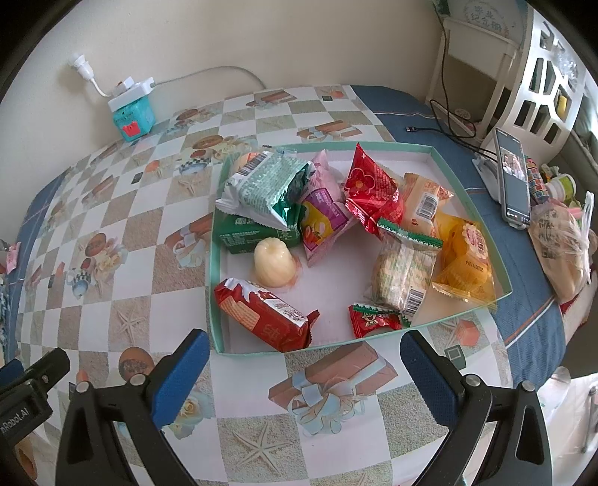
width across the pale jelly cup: 35 mm
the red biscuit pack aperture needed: 32 mm
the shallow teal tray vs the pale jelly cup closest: The pale jelly cup
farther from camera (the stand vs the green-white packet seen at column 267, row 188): The stand
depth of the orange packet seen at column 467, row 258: 158 mm
